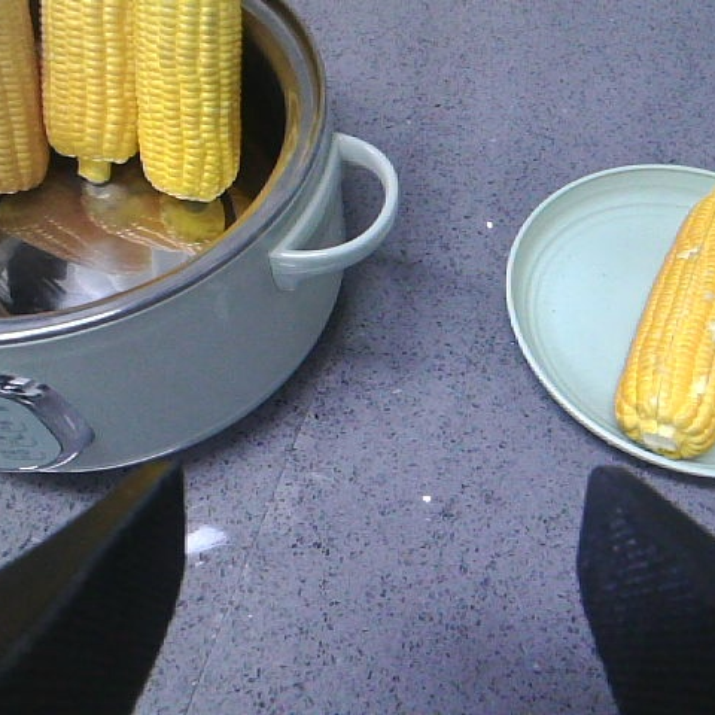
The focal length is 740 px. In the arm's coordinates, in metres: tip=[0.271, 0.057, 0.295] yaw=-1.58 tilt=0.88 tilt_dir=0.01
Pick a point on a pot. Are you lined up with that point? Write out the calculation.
Pot: at (70, 353)
Going straight down, the gripper lands at: (384, 665)
Error right in the image: about -0.112 m
Error up in the image: about 0.089 m
Image right, in the arm's axes = (cos(yaw), sin(yaw)) = (cos(-1.58), sin(-1.58)) = (-0.009, -1.000)
Image up, in the arm's axes = (-sin(yaw), cos(yaw)) = (1.000, -0.009)
Move = error right * image right + error up * image up = -0.112 * (-0.009, -1.000) + 0.089 * (1.000, -0.009) = (0.090, 0.111) m
Target = tip + move = (0.271, 0.057) + (0.090, 0.111) = (0.361, 0.168) m
Distance to move = sqrt(0.090^2 + 0.111^2) = 0.143 m
Lined up (within 0.02 m)? 0.143 >= 0.02, so no
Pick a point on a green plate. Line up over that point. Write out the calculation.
Green plate: at (587, 253)
Going straight down, the gripper lands at: (384, 665)
Error right in the image: about 0.116 m
Error up in the image: about 0.222 m
Image right, in the arm's axes = (cos(yaw), sin(yaw)) = (cos(-1.58), sin(-1.58)) = (-0.009, -1.000)
Image up, in the arm's axes = (-sin(yaw), cos(yaw)) = (1.000, -0.009)
Move = error right * image right + error up * image up = 0.116 * (-0.009, -1.000) + 0.222 * (1.000, -0.009) = (0.221, -0.118) m
Target = tip + move = (0.271, 0.057) + (0.221, -0.118) = (0.492, -0.061) m
Distance to move = sqrt(0.221^2 + (-0.118)^2) = 0.251 m
Already lined up (within 0.02 m)? 0.251 >= 0.02, so no
